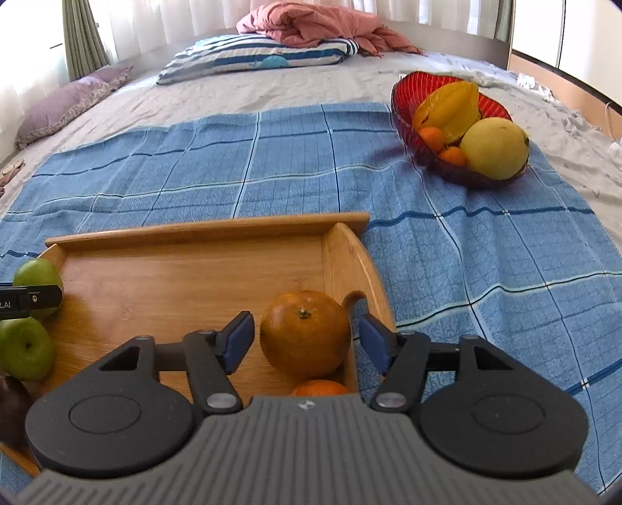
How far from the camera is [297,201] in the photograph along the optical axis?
30.5 cm

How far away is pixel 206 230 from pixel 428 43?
1568mm

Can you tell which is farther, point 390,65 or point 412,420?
point 390,65

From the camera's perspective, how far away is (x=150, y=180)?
0.349m

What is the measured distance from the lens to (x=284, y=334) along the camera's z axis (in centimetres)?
14.8

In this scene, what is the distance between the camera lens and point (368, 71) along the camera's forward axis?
73.1 cm

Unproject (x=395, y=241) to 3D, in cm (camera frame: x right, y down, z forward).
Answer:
(7.6, -0.5, 24.8)

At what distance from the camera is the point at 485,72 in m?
0.844

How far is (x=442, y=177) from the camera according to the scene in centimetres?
31.9

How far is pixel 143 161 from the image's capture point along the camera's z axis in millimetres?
386

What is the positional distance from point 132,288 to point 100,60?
1645mm

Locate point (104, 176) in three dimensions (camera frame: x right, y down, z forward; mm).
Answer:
(-322, -111, 366)

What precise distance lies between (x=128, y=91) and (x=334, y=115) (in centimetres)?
105.3

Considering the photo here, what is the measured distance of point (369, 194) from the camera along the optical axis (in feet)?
0.998

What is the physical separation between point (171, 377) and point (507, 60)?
1.784 m

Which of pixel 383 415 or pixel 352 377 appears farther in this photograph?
pixel 352 377

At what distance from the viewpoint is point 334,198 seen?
11.84 inches

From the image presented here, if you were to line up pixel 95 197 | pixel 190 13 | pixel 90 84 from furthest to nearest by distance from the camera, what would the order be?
pixel 190 13, pixel 90 84, pixel 95 197

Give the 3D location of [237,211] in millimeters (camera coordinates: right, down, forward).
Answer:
(-75, -37, 300)

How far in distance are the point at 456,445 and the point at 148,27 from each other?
179.4cm

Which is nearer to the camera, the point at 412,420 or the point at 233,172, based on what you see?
the point at 412,420

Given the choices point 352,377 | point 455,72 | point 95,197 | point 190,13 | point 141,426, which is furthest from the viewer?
point 190,13
